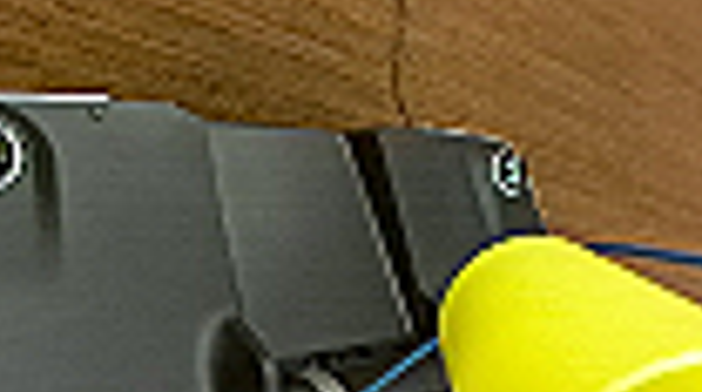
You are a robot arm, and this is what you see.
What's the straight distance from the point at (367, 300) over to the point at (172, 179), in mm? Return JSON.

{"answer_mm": 226}

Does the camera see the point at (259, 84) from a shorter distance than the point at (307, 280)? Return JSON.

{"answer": false}

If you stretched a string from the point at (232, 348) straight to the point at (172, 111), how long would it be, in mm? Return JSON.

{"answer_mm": 205}

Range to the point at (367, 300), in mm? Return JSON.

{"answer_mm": 606}

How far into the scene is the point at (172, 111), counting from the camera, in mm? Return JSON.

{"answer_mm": 524}

